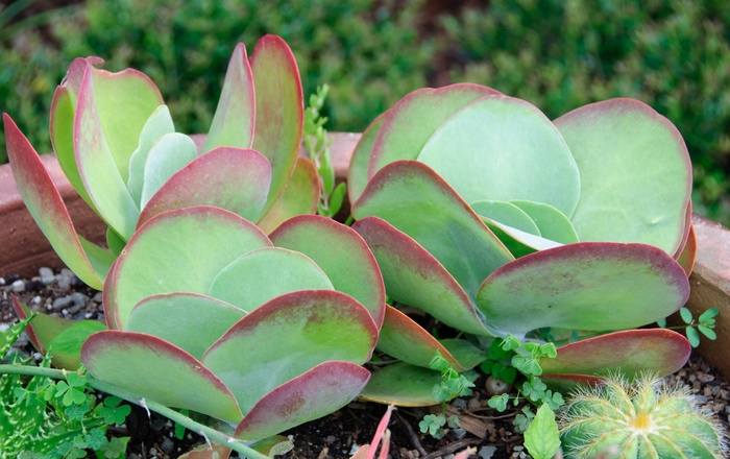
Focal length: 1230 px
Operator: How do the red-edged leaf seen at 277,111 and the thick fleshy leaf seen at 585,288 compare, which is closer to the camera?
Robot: The thick fleshy leaf
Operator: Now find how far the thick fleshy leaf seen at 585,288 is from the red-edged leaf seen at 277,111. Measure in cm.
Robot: 28.0 centimeters
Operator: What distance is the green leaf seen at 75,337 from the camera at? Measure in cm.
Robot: 86.2 centimeters
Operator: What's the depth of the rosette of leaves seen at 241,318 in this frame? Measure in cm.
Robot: 75.2 centimeters
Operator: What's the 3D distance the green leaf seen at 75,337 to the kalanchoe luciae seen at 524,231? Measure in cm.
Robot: 32.2 centimeters
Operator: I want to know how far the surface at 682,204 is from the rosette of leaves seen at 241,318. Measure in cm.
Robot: 33.1 centimeters
